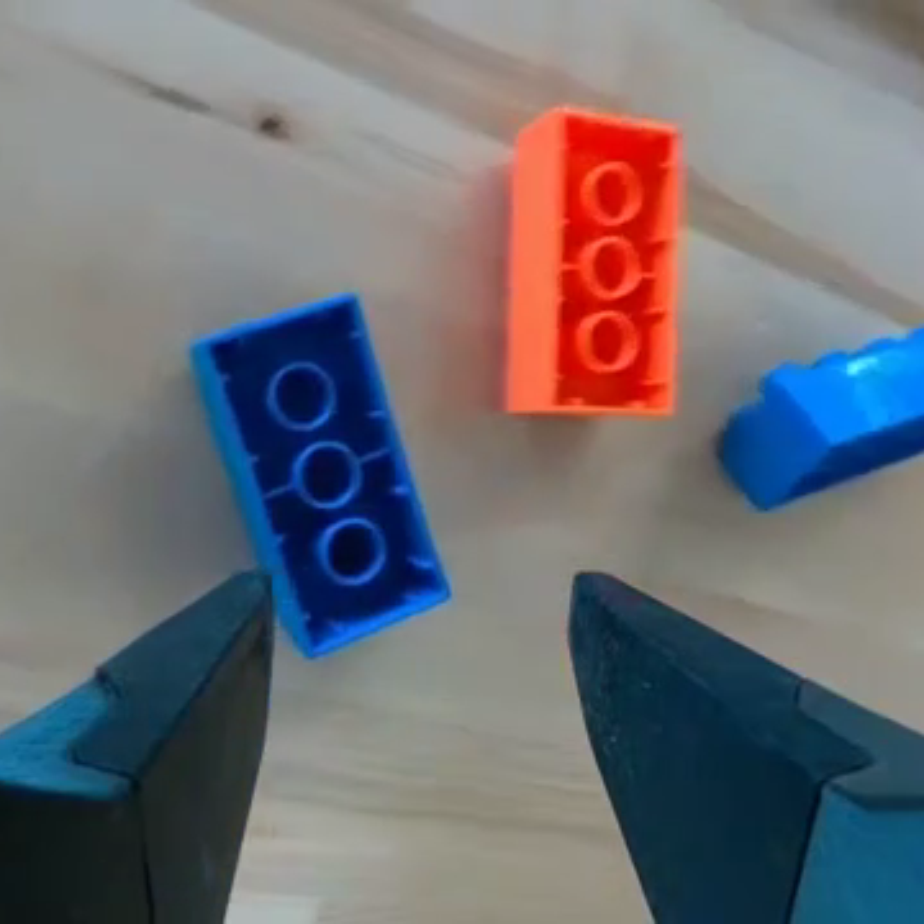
> To shift a digital zoom from framing the blue block seen at [322, 476] to framing the orange block seen at [591, 265], which horizontal direction must the view pan in the image, right or left?
A. right B. left
A
> If the blue block seen at [322, 476] drifted to the left in the image and the orange block seen at [591, 265] didn't move, would the two get closer horizontally?
A. no B. yes
A
